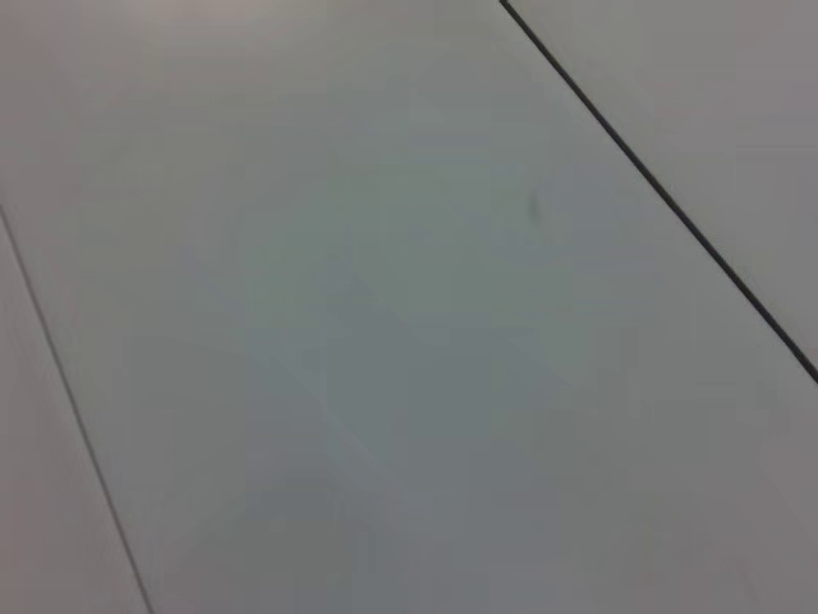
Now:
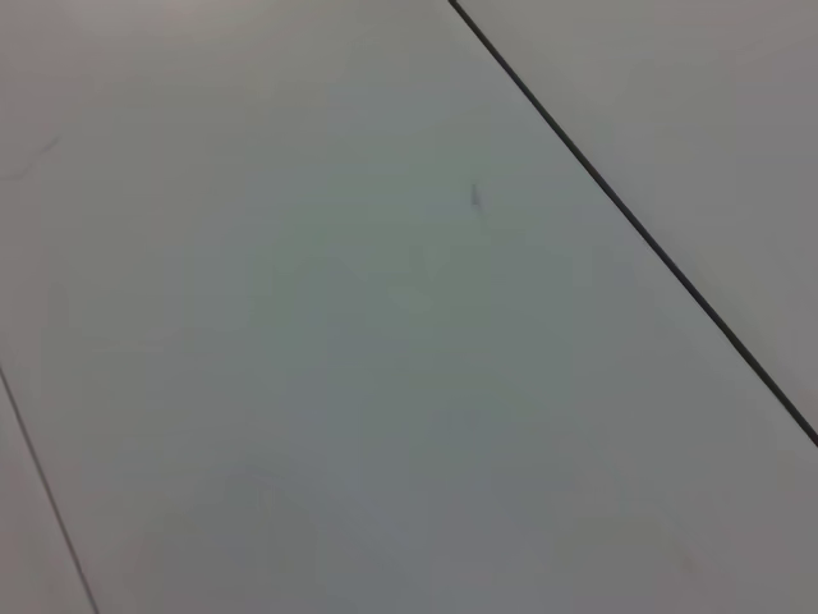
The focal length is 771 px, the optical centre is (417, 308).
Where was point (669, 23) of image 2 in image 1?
[732, 32]
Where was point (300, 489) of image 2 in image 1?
[355, 496]
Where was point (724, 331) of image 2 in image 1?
[789, 345]
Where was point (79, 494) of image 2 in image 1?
[139, 496]
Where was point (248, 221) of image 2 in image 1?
[305, 231]
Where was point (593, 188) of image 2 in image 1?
[653, 199]
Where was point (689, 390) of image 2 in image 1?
[752, 405]
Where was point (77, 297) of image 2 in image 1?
[138, 303]
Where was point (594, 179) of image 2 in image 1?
[655, 190]
